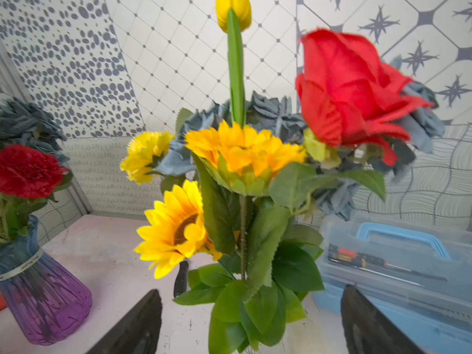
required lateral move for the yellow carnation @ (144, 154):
Left.
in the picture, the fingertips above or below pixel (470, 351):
Above.
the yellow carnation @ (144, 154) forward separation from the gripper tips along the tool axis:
16 cm.
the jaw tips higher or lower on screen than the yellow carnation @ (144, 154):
Lower.
